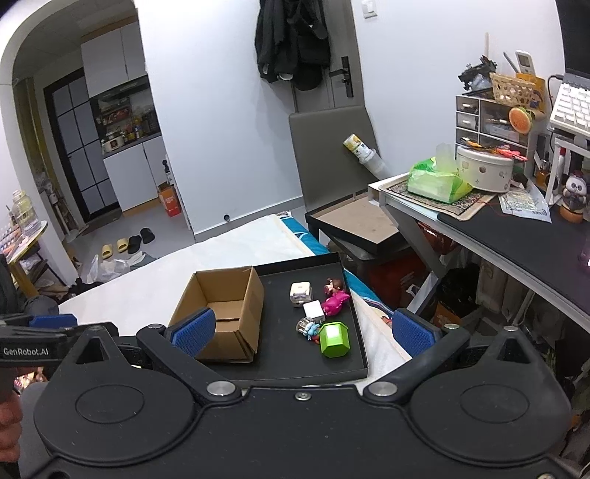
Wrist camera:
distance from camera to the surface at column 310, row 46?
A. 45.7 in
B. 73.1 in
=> A
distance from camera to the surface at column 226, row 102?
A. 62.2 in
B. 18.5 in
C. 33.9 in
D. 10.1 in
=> A
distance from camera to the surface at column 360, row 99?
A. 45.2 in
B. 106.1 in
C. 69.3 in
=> A
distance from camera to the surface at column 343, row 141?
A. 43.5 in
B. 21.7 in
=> A
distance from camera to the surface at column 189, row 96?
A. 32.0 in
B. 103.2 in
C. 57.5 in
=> C
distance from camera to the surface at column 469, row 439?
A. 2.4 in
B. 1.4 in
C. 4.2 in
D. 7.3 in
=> B
